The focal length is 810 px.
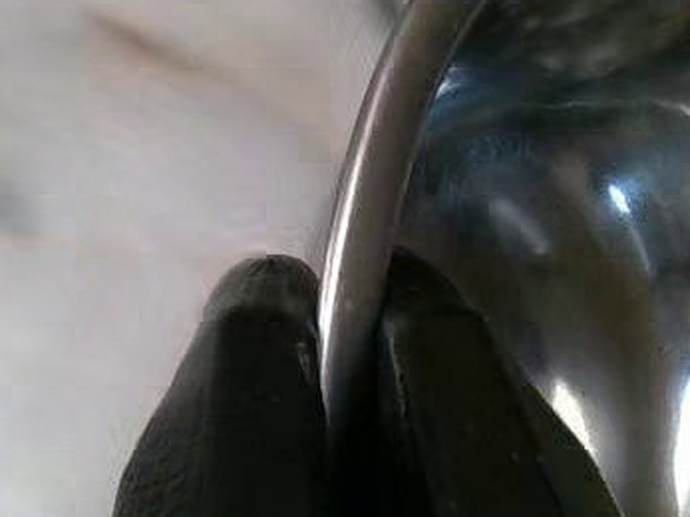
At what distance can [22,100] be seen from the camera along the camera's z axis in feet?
2.780

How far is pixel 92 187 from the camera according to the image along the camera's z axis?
819mm

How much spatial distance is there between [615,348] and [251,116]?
0.711 meters

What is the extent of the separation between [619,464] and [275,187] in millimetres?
673

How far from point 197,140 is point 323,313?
790mm

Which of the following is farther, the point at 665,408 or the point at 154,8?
the point at 154,8

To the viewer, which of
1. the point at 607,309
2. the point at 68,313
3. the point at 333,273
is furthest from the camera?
the point at 68,313

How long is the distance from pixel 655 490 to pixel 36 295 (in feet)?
2.343

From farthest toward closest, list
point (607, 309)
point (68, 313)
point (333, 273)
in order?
point (68, 313), point (607, 309), point (333, 273)

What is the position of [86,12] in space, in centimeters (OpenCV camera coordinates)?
(-29.6, -28.1, 88.9)

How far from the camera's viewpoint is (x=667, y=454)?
18.3 centimetres

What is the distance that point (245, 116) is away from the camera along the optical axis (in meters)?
0.851

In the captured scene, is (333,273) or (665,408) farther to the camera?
(665,408)

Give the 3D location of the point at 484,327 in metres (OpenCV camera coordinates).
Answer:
(0.012, 0.006, 0.075)

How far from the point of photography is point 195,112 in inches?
33.48

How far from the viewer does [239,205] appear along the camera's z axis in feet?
2.696

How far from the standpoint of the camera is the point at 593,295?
175mm

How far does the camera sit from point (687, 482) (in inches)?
7.20

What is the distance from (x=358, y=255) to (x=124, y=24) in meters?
0.883

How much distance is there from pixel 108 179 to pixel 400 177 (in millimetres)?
785

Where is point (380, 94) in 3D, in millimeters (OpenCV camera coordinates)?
(4, -17, 85)

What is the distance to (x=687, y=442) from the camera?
0.602 ft

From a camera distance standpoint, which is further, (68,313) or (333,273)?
(68,313)
